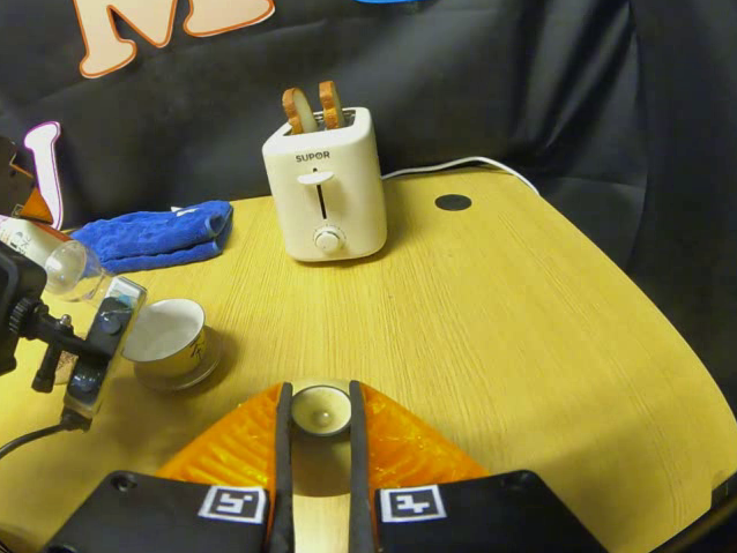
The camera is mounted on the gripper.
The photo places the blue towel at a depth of 22.4 inches.
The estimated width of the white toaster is 4.8 inches.
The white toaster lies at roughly 14.8 inches from the camera.
